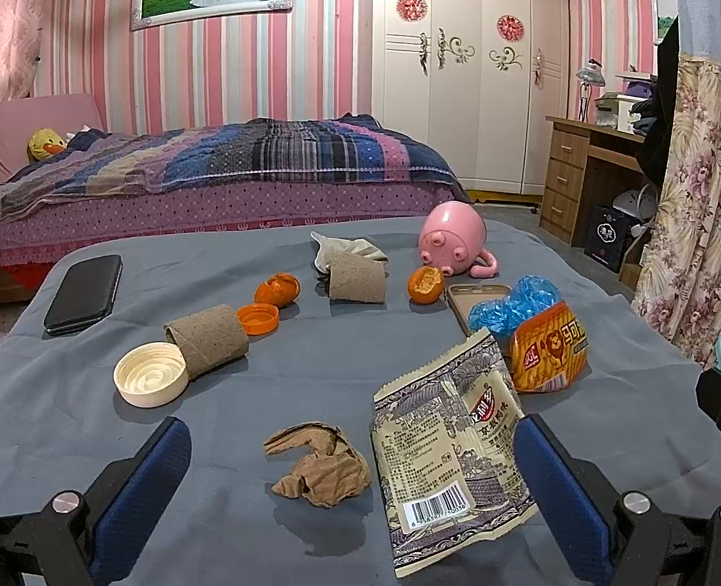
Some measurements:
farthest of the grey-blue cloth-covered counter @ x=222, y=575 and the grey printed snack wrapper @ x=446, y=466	the grey printed snack wrapper
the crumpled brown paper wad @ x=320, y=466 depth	18 cm
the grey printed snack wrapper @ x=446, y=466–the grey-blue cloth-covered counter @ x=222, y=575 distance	13 cm
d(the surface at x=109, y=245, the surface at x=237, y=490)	47 cm
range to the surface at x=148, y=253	48 cm
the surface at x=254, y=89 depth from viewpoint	280 cm
